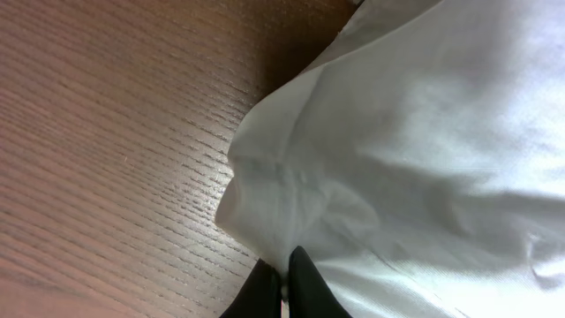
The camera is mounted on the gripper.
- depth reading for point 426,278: 5.1 inches.
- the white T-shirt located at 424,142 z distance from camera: 4.4 inches.
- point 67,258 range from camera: 5.6 inches.
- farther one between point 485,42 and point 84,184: Point 84,184.
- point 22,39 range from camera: 4.5 inches.
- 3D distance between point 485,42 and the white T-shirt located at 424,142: 1.6 inches.
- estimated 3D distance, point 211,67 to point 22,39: 3.0 inches.
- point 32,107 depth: 4.8 inches.
